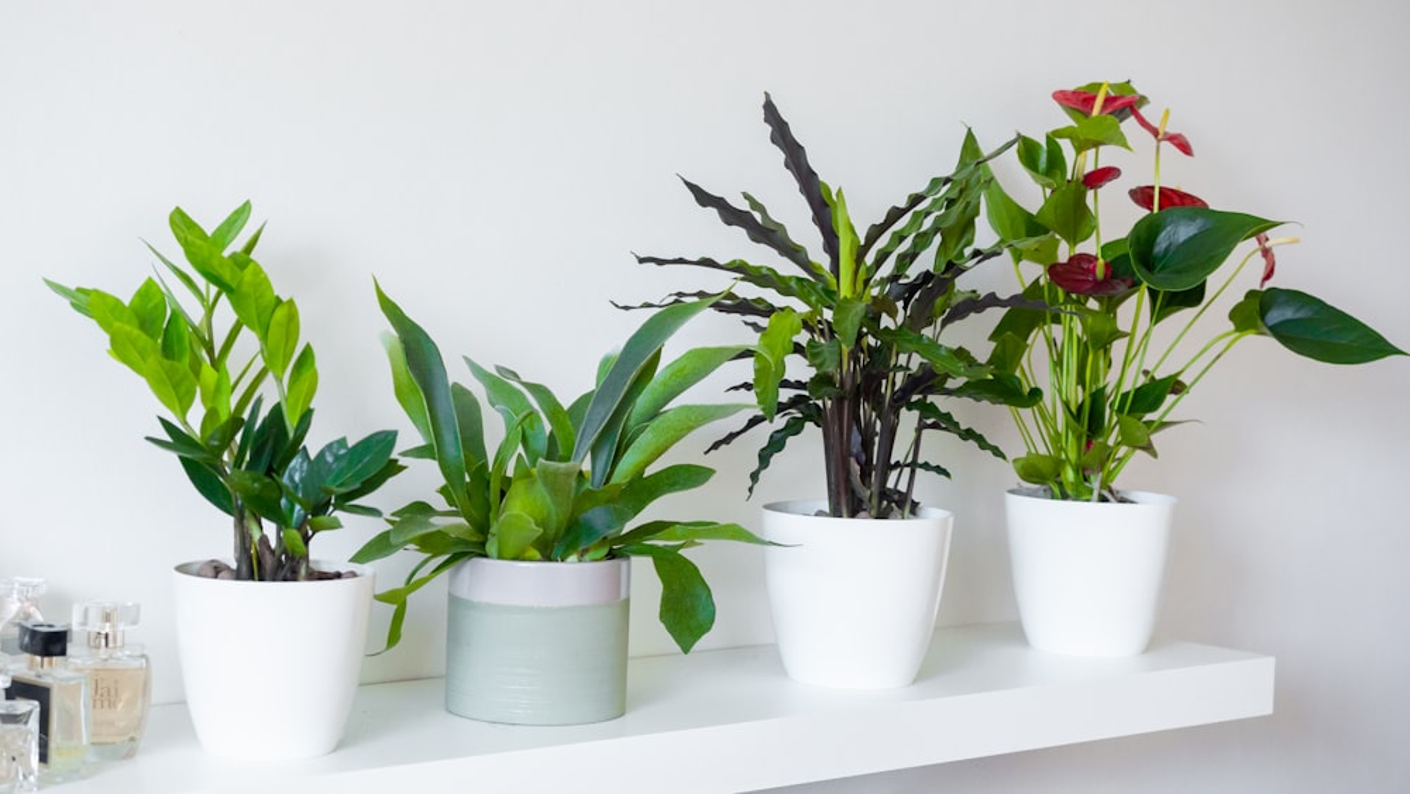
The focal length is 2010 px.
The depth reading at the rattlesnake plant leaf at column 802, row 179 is 164 cm.
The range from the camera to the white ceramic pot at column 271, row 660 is 133 cm.
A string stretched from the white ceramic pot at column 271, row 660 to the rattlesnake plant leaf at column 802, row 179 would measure 59 cm.
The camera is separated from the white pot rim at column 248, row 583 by 132 cm.
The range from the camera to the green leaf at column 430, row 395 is 143 cm.
